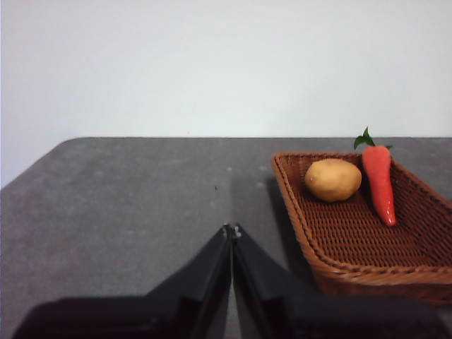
What would you say the width of the rounded yellow-orange fruit near column 333, row 179 is? Answer: roughly 0.079 m
Measure the straight-line distance from the wicker basket near column 357, row 256 to the pepper near column 376, row 157. Answer: roughly 0.182 m
How far away does the wicker basket near column 357, row 256 sit from the point where this was shot? Answer: roughly 0.360 m
